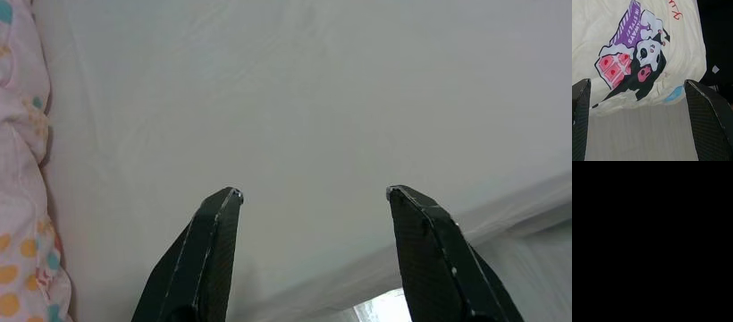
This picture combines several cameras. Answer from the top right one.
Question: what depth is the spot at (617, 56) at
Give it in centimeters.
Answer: 39.7 cm

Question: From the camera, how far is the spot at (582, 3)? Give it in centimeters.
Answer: 33.4 cm

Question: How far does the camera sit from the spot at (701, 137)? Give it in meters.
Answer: 0.102 m

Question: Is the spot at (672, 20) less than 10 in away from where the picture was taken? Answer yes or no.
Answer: no

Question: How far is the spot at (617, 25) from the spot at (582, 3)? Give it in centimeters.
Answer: 7.9 cm

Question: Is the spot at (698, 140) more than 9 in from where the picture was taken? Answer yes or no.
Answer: no

